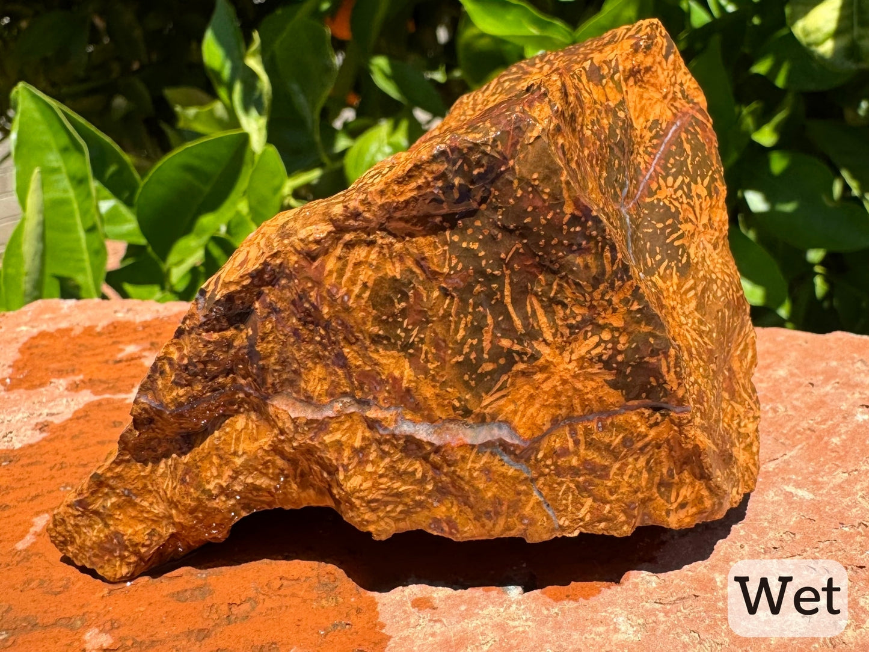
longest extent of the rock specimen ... 15.2 cm
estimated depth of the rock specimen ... 27.5 cm
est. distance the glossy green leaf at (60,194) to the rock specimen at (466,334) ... 17.7 cm
